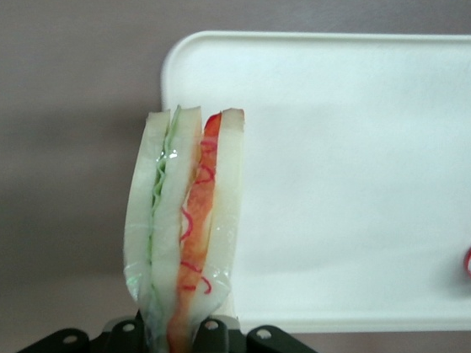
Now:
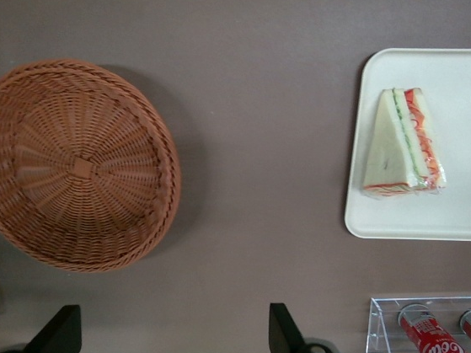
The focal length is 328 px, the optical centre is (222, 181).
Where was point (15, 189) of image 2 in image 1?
out of view
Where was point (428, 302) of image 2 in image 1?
out of view
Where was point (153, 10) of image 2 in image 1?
out of view
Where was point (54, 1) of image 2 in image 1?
out of view
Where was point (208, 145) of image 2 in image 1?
out of view
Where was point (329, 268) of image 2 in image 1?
out of view
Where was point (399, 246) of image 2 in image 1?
hidden
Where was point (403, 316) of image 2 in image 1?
out of view
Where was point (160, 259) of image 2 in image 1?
out of view
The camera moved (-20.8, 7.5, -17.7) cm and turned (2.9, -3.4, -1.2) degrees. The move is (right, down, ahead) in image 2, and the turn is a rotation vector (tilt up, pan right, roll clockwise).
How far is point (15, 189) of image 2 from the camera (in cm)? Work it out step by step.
Same point in image 1: out of view, so can't triangulate
Estimated depth ≈ 48.1 cm
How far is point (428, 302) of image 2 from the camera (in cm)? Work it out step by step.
Same point in image 1: out of view, so can't triangulate
Estimated depth ≈ 52.2 cm
